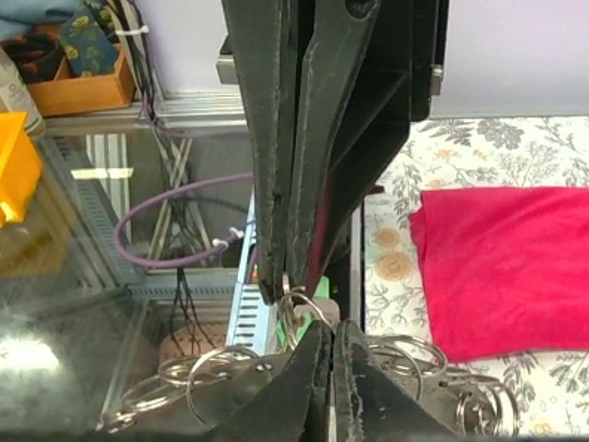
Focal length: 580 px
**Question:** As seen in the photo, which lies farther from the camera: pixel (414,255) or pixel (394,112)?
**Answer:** pixel (414,255)

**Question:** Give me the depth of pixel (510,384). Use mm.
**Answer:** ~496 millimeters

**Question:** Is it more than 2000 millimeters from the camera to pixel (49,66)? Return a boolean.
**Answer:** false

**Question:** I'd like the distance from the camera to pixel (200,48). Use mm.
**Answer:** ~814 millimeters

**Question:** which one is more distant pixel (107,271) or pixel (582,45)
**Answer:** pixel (582,45)

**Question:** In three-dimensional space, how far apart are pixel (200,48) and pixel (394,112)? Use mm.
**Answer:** ~671 millimeters

